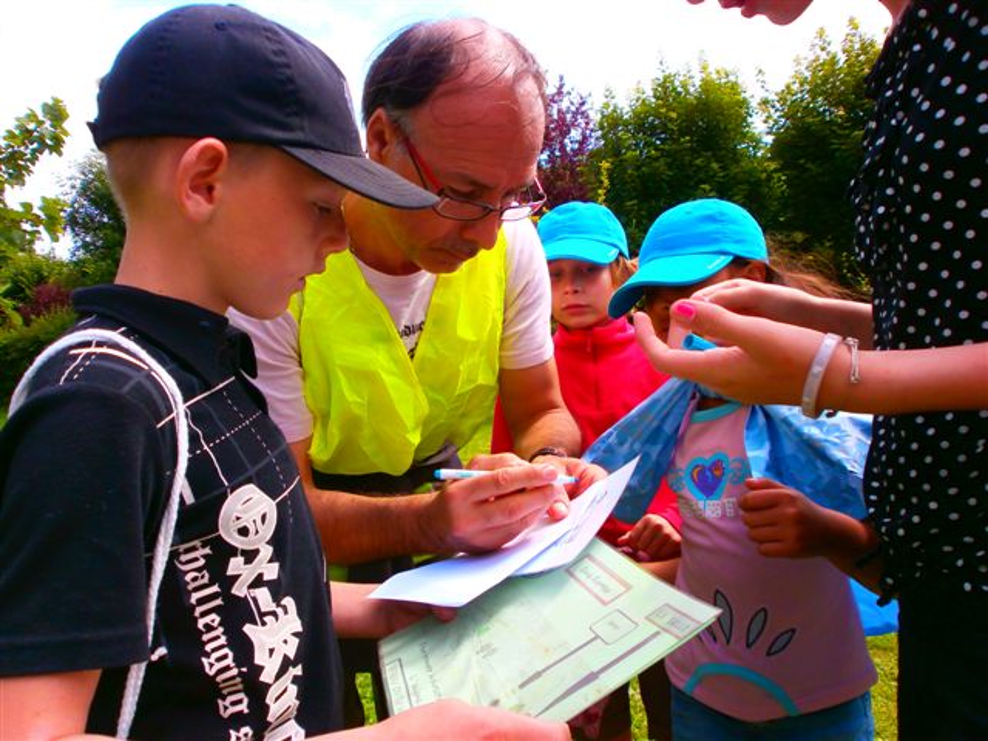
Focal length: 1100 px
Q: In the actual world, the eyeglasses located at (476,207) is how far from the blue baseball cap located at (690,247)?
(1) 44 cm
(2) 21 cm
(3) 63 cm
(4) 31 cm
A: (4)
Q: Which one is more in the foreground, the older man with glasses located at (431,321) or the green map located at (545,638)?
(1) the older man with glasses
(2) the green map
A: (2)
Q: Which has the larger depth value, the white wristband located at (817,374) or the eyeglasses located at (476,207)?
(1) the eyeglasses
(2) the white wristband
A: (1)
